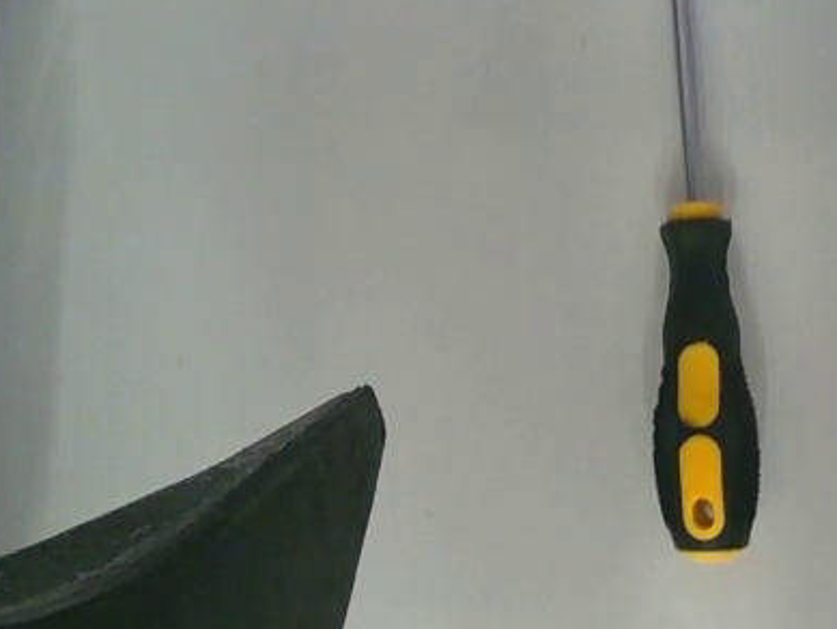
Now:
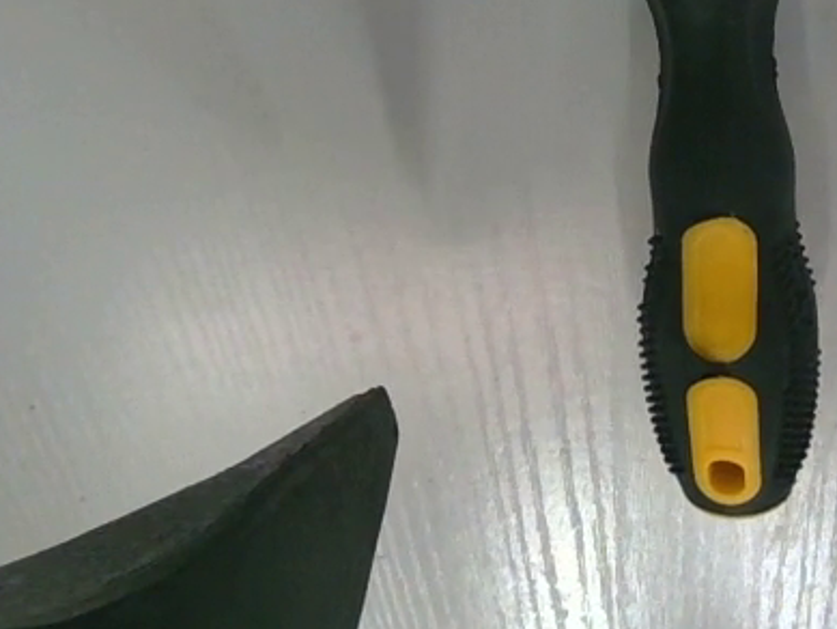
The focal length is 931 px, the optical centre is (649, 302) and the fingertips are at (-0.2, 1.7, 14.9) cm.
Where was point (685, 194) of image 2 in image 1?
[681, 334]
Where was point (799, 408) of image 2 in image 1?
[749, 476]
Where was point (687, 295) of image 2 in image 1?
[680, 388]
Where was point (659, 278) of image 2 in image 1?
[664, 386]
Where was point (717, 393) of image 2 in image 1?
[698, 446]
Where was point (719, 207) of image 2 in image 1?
[698, 337]
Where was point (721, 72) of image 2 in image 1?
[700, 271]
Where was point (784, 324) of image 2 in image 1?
[736, 411]
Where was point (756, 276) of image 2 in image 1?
[719, 377]
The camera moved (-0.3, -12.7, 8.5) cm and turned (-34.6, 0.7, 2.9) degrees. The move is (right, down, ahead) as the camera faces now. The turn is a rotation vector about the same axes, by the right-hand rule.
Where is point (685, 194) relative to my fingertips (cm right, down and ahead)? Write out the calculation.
Match in image 1: (681, 334)
Lens distortion: small
Corrected for the turn = (681, 334) rotated by (34.6, -0.7, -2.9) degrees = (660, -296)
Disparity in y = -296 - 194 = -490 px
Pixels from centre = -296 - 302 = -598 px
Depth = (focal length * move down - pixels from centre * move ahead) / disparity = (931 * (-12.7) - (-598) * 8.5) / (-490) = (-11823.7 - (-5083)) / (-490) = -6740.7 / (-490) = 13.8 cm
Right of the camera = (x - centre x) * depth / focal length = (685 - 649) * 13.8 / 931 = 0.5 cm
Down from the camera = (y - centre y) * depth / focal length = (194 - 302) * 13.8 / 931 = -1.6 cm
From the fingertips = (right, down, depth) - fingertips = (0.5, -1.6, 13.8) - (-0.2, 1.7, 14.9) = (0.7, -3.3, -1.1) cm
Would the fingertips close on that exact spot? no
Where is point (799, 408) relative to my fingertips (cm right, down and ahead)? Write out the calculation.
Match in image 1: (749, 476)
Lens distortion: small
Corrected for the turn = (749, 476) rotated by (34.6, -0.7, -2.9) degrees = (738, -118)
Disparity in y = -118 - 408 = -526 px
Pixels from centre = -118 - 302 = -420 px
Depth = (focal length * move down - pixels from centre * move ahead) / disparity = (931 * (-12.7) - (-420) * 8.5) / (-526) = (-11823.7 - (-3570)) / (-526) = -8253.7 / (-526) = 15.7 cm
Right of the camera = (x - centre x) * depth / focal length = (799 - 649) * 15.7 / 931 = 2.5 cm
Down from the camera = (y - centre y) * depth / focal length = (408 - 302) * 15.7 / 931 = 1.8 cm
From the fingertips = (right, down, depth) - fingertips = (2.5, 1.8, 15.7) - (-0.2, 1.7, 14.9) = (2.7, 0.1, 0.8) cm
Would the fingertips close on that exact spot? maybe
